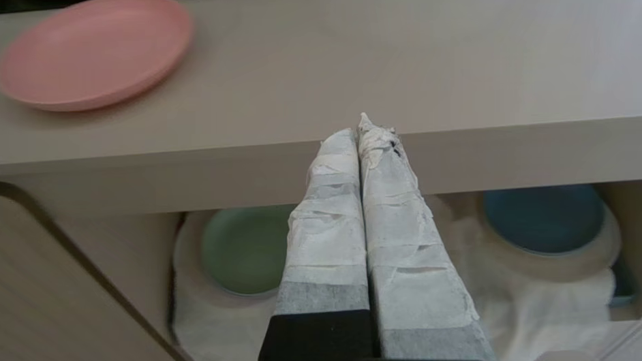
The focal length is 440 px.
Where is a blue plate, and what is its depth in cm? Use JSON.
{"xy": [542, 218], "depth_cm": 74.1}
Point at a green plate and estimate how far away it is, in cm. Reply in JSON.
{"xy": [242, 250], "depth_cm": 76.2}
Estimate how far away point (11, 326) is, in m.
0.603
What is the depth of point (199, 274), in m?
0.731
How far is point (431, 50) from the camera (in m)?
0.423
